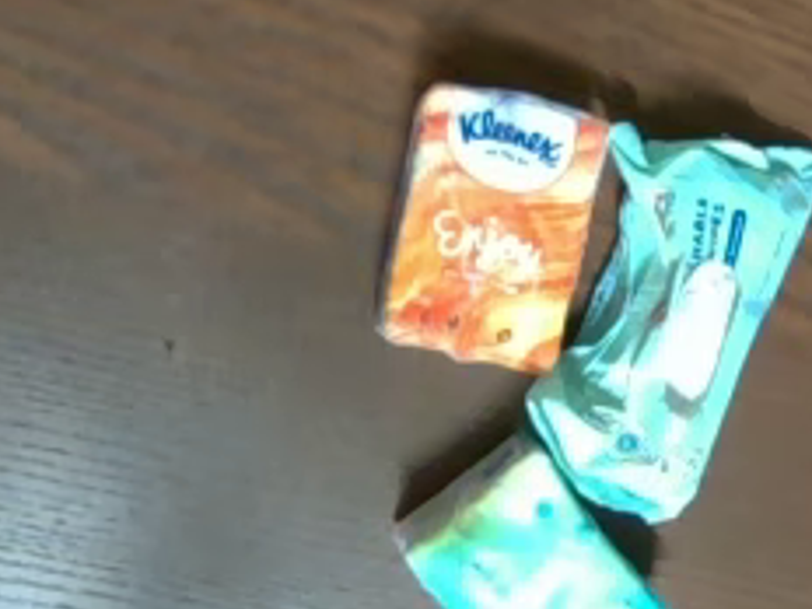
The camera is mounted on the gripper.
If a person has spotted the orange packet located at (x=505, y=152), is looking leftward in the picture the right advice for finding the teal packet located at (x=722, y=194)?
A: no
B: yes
A: no
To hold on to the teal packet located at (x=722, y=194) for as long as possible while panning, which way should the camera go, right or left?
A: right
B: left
A: right
